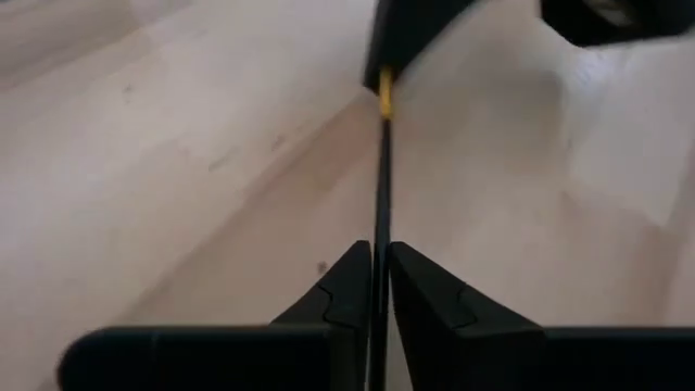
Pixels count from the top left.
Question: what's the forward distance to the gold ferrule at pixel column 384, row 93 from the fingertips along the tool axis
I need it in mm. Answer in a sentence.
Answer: Along where the gripper points, the separation between its tips and the gold ferrule at pixel column 384, row 93 is 50 millimeters.

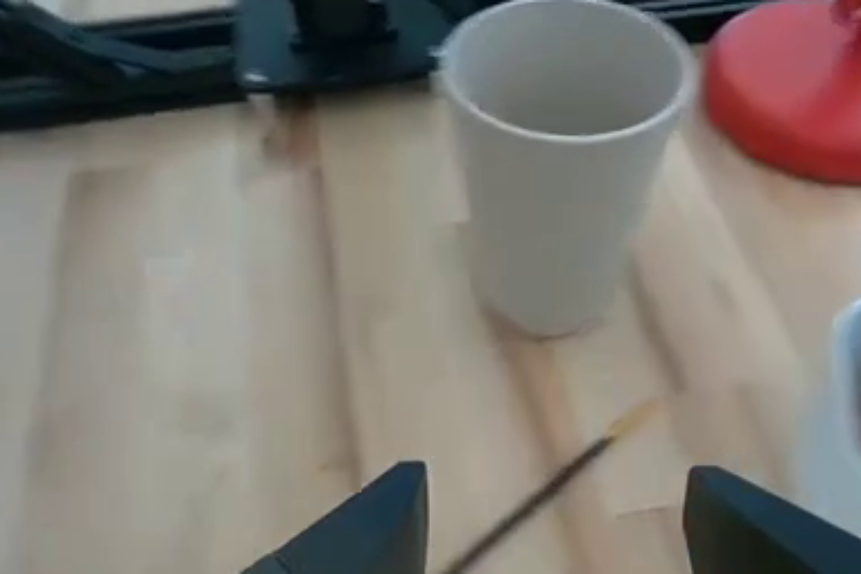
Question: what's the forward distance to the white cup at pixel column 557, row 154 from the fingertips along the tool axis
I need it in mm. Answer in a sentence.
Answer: Along where the gripper points, the separation between its tips and the white cup at pixel column 557, row 154 is 158 millimeters.

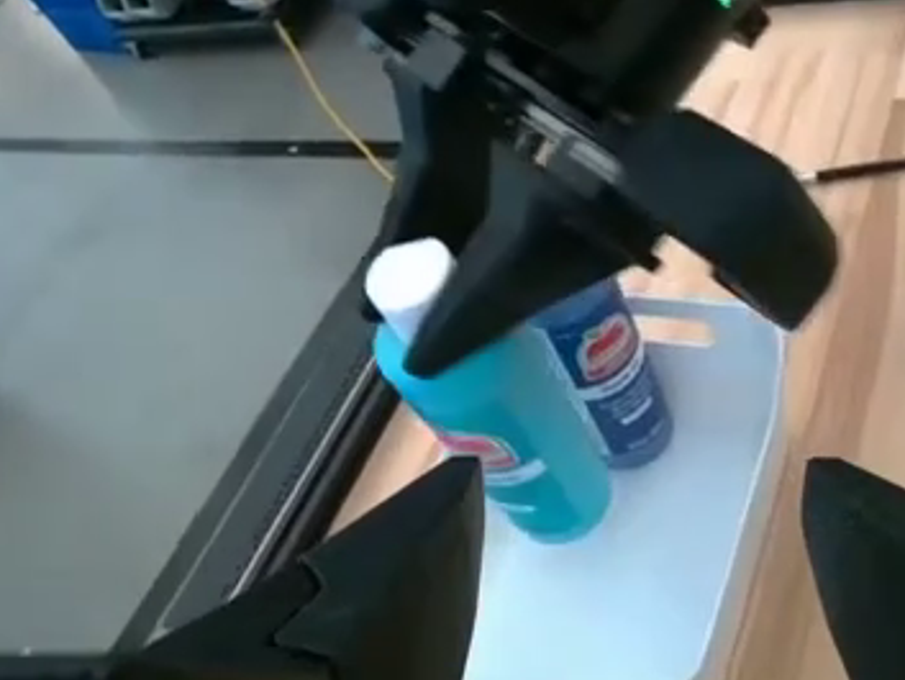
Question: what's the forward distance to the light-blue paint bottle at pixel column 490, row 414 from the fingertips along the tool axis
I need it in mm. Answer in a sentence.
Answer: Along where the gripper points, the separation between its tips and the light-blue paint bottle at pixel column 490, row 414 is 156 millimeters.

